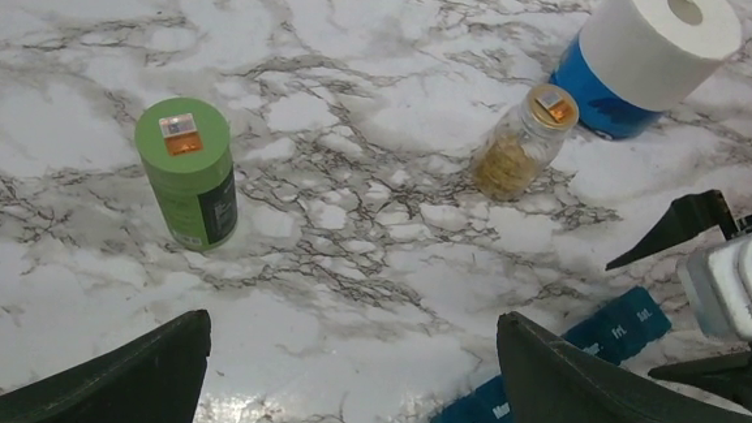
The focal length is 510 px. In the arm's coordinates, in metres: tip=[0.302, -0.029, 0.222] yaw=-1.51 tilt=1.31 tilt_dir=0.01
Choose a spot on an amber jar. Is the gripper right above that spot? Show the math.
Amber jar: at (527, 136)
Where the gripper would land: (300, 416)
Offset right in the picture ≈ 0.142 m
Offset up in the picture ≈ 0.185 m
Picture right, in the arm's axes = (cos(yaw), sin(yaw)) = (cos(-1.51), sin(-1.51)) = (0.061, -0.998)
Picture up, in the arm's axes = (-sin(yaw), cos(yaw)) = (0.998, 0.061)
Move = offset right * picture right + offset up * picture up = 0.142 * (0.061, -0.998) + 0.185 * (0.998, 0.061) = (0.193, -0.130) m
Goal = tip + move = (0.302, -0.029) + (0.193, -0.130) = (0.495, -0.159) m
Distance to move = sqrt(0.193^2 + (-0.130)^2) = 0.233 m
Lined up (within 0.02 m)? 0.233 >= 0.02, so no
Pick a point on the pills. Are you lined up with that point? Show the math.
Pills: at (507, 172)
Where the gripper would land: (300, 416)
Offset right in the picture ≈ 0.145 m
Offset up in the picture ≈ 0.180 m
Picture right, in the arm's axes = (cos(yaw), sin(yaw)) = (cos(-1.51), sin(-1.51)) = (0.061, -0.998)
Picture up, in the arm's axes = (-sin(yaw), cos(yaw)) = (0.998, 0.061)
Move = offset right * picture right + offset up * picture up = 0.145 * (0.061, -0.998) + 0.180 * (0.998, 0.061) = (0.188, -0.134) m
Goal = tip + move = (0.302, -0.029) + (0.188, -0.134) = (0.490, -0.163) m
Distance to move = sqrt(0.188^2 + (-0.134)^2) = 0.231 m
Lined up (within 0.02 m)? 0.231 >= 0.02, so no
